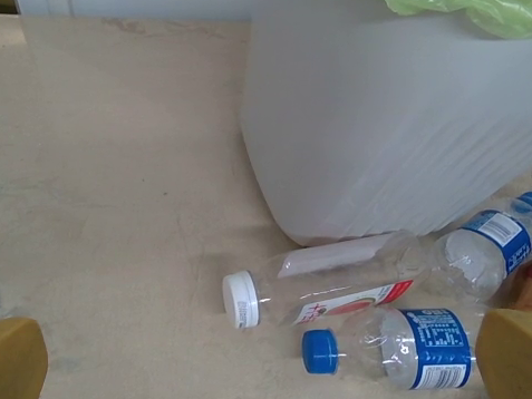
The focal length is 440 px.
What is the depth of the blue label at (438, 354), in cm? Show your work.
Real span ~ 5.4 cm
Endpoints: (432, 309), (443, 387)
Apparent span = sqrt((443 - 432)**2 + (387 - 309)**2) = 79 px
Depth = focal length * real span / apparent span = 440 * 5.4 / 79 = 30.1 cm
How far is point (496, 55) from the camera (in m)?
0.182
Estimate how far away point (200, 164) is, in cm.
43.1
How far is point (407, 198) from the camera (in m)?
0.308
